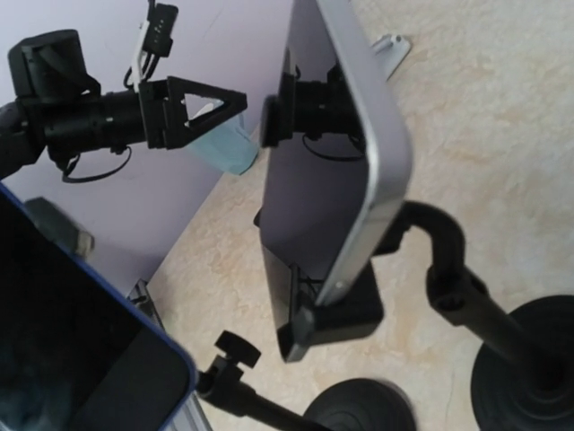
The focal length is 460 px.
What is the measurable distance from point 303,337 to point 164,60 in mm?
764

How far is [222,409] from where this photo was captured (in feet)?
0.855

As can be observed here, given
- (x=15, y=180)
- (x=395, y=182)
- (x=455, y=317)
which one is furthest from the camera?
(x=15, y=180)

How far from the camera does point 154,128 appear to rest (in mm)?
418

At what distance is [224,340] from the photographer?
0.263 m

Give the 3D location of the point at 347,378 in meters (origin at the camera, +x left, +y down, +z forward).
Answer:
(-0.055, 0.139, 0.377)

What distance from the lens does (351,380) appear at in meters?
0.358

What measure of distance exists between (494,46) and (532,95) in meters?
0.109

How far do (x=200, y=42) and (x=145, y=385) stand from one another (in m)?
0.766

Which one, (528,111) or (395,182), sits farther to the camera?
(528,111)

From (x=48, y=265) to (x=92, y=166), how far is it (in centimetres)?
68.2

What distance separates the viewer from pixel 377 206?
8.3 centimetres

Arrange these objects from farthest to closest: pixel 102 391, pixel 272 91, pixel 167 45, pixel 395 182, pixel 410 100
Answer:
pixel 272 91, pixel 410 100, pixel 167 45, pixel 102 391, pixel 395 182

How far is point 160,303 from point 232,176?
0.831ft

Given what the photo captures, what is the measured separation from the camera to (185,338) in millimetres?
619

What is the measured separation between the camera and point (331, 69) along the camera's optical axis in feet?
0.310

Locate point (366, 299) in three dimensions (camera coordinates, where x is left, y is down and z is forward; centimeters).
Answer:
(-2.4, 2.4, 12.7)

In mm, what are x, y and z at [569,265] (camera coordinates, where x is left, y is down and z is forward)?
(-198, 34, 283)

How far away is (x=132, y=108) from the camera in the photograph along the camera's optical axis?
434mm

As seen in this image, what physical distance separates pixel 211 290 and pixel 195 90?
316 mm

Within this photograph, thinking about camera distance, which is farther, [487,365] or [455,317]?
[487,365]

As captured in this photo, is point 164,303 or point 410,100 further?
point 164,303

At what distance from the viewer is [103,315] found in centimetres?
15.7
